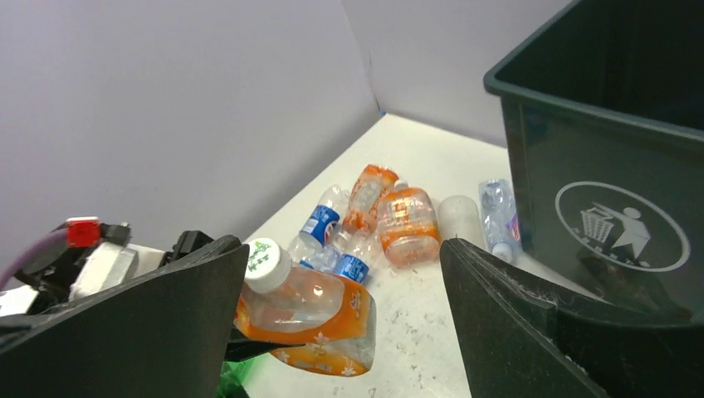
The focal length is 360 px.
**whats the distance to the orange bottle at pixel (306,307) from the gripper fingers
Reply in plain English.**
I estimate 4.3 inches.

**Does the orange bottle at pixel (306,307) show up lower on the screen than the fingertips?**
Yes.

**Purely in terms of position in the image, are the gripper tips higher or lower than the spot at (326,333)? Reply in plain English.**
In the image, the gripper tips appear higher than the spot at (326,333).

